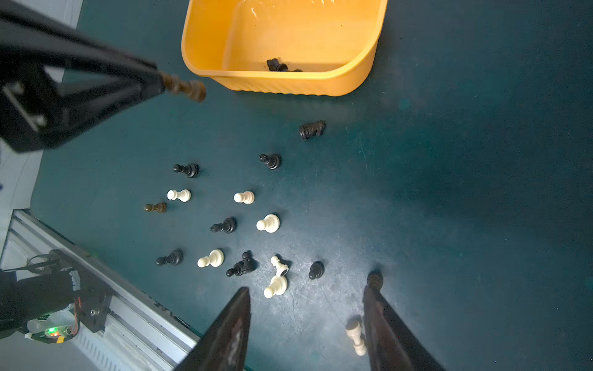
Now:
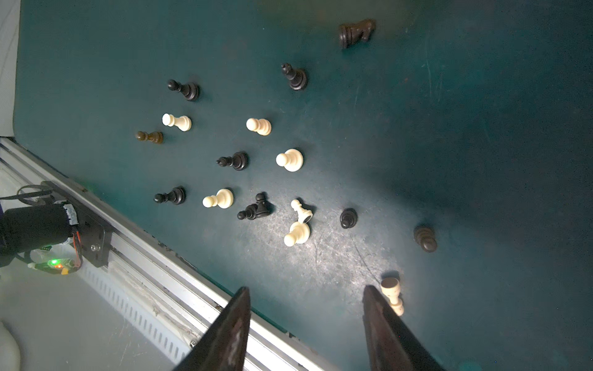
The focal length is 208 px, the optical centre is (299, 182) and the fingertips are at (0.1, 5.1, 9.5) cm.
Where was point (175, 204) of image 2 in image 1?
[173, 265]
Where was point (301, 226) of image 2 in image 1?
[279, 279]
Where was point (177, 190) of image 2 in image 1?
[175, 252]
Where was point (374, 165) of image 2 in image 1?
[333, 224]
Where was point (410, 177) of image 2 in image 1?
[360, 233]
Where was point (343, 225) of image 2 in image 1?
[310, 276]
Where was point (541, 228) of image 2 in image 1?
[456, 269]
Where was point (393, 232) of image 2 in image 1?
[352, 280]
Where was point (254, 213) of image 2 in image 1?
[240, 270]
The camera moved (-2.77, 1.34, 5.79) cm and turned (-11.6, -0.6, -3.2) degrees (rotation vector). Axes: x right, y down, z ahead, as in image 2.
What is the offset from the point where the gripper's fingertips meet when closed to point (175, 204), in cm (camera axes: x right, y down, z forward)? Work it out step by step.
Match in image 1: (173, 265)
Lens distortion: small
Corrected for the turn = (173, 265) rotated by (11.6, 0.6, 3.2) degrees = (180, 212)
Disparity in y = 212 - 204 = 8 px, too small to triangulate
Depth: about 27.2 cm
Right of the camera: about -16.2 cm
Down from the camera: about 2.6 cm
From the fingertips = (right, down, depth) - fingertips = (-16.2, 2.6, 27.2) - (0.1, 5.1, 9.5) = (-16.3, -2.5, 17.7) cm
If I closed now, would that point be between the fingertips? no
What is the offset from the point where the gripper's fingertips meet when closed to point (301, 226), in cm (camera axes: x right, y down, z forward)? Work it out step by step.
Match in image 1: (279, 279)
Lens distortion: small
Corrected for the turn = (279, 279) rotated by (11.6, 0.6, 3.2) degrees = (279, 230)
Disparity in x = 279 - 301 = -22 px
Pixels from centre = 279 - 299 = -20 px
Depth = (focal length * move right - pixels from centre * move ahead) / disparity = (208 * (-2.77) - (-20) * 5.79) / (-22) = (-576.16 - (-115.8)) / (-22) = -460.36 / (-22) = 20.9 cm
Right of the camera: about 0.3 cm
Down from the camera: about 4.1 cm
From the fingertips = (right, down, depth) - fingertips = (0.3, 4.1, 20.9) - (0.1, 5.1, 9.5) = (0.2, -1.0, 11.4) cm
If I closed now, would that point be between the fingertips? no
